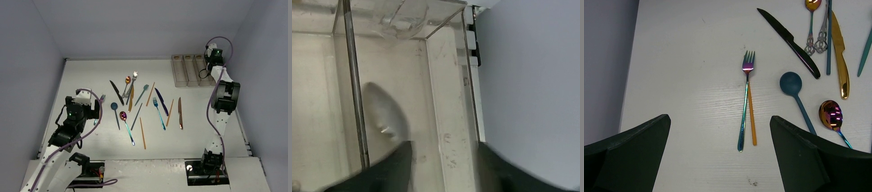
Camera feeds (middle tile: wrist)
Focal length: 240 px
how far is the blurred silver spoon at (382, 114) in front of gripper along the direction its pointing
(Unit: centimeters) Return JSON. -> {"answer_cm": 3.4}
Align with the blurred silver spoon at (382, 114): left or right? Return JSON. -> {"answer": "left"}
